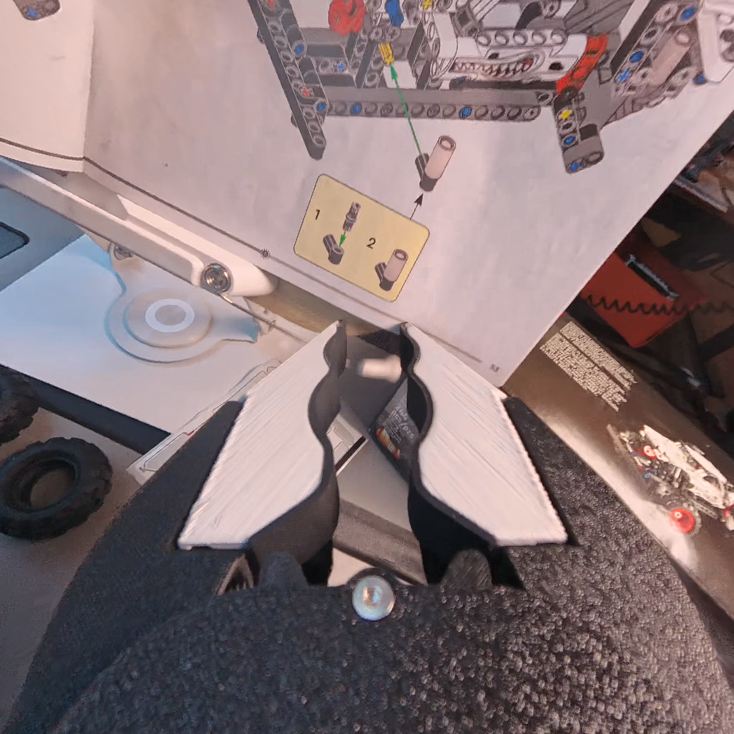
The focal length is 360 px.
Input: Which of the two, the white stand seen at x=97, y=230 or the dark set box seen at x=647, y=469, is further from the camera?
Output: the dark set box
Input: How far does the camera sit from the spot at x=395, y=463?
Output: ~11.5in
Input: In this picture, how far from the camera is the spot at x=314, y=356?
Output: ~4.4in
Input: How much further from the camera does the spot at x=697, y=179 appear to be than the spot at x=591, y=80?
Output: ~39.8in
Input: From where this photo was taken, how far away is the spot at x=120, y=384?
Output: ~10.7in
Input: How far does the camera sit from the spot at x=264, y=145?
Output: ~5.0in
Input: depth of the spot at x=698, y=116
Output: ~4.0in
